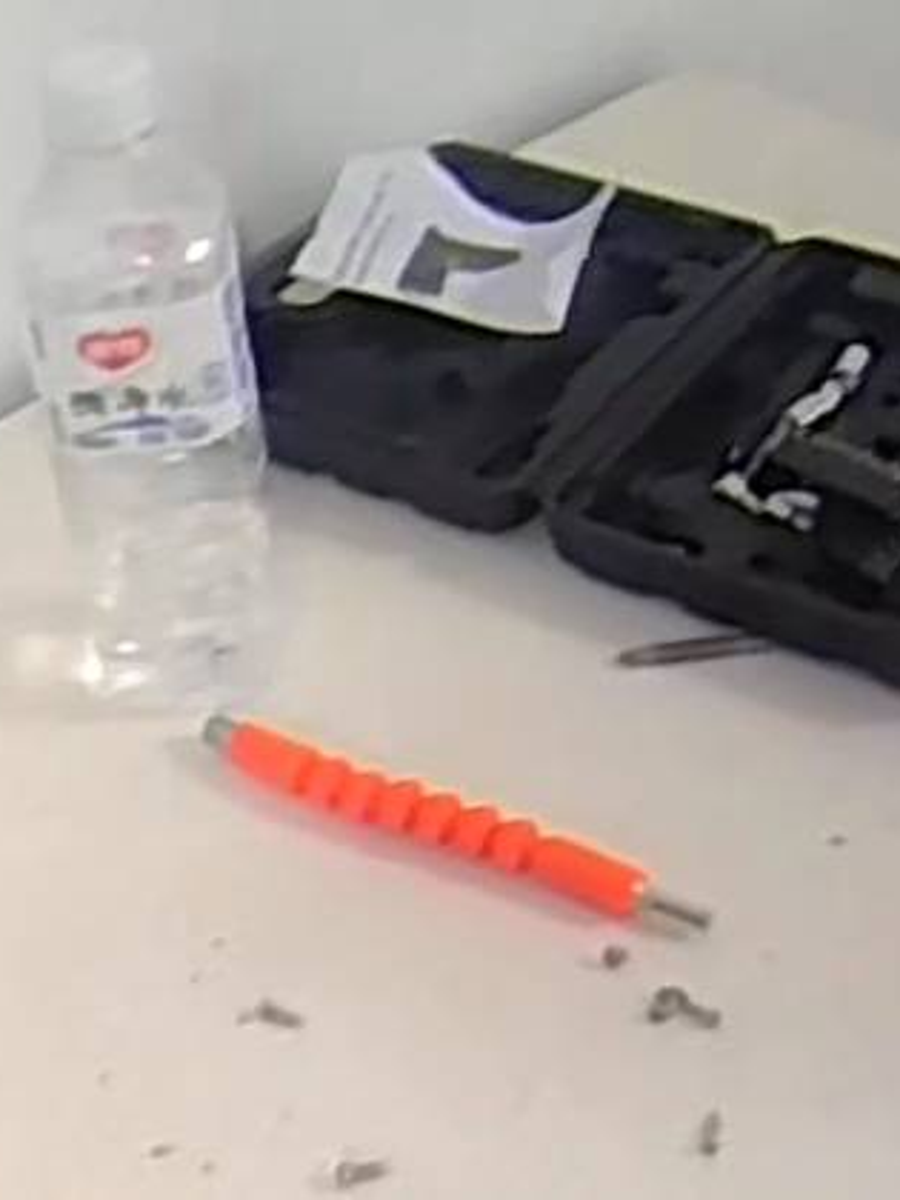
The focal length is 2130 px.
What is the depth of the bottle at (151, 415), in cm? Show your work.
Edge pixels: (96, 41), (189, 705)
Real size ≈ 19.9 cm
Size in the image = √((189 - 96)² + (705 - 41)²) = 670 px
Depth = focal length · real size / size in the image = 2130 · 19.9 / 670 = 63.3 cm
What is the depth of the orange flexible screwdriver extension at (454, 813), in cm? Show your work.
Edge pixels: (202, 733), (710, 922)
Real size ≈ 16.1 cm
Size in the image = √((710 - 202)² + (922 - 733)²) = 542 px
Depth = focal length · real size / size in the image = 2130 · 16.1 / 542 = 63.3 cm
